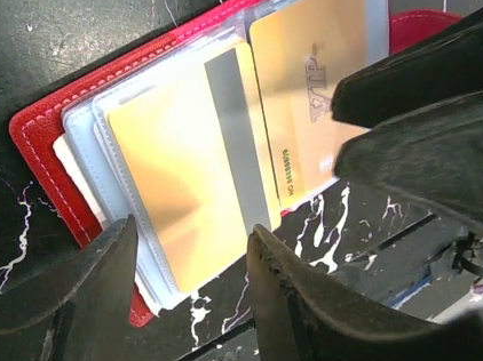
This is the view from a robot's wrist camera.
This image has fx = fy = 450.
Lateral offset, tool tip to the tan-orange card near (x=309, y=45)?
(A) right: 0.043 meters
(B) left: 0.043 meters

A

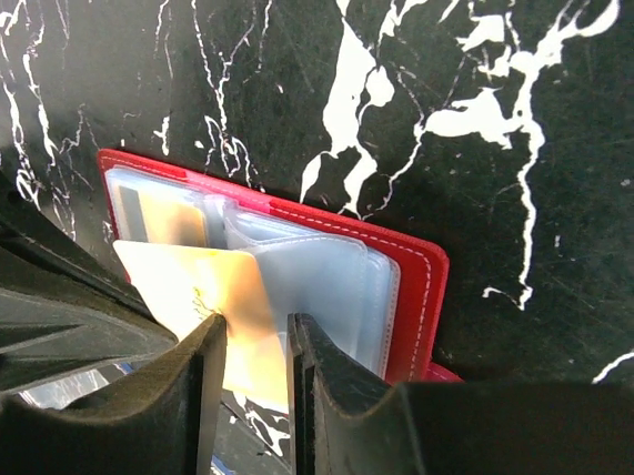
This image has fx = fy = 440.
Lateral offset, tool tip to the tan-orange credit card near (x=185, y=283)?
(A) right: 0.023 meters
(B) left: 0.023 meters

B

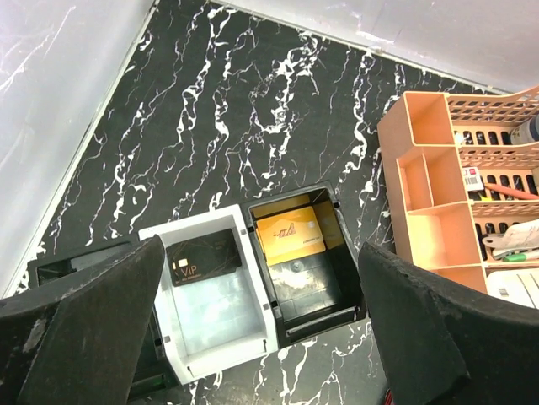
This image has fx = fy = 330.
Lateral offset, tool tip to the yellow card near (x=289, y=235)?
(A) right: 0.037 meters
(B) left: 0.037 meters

A

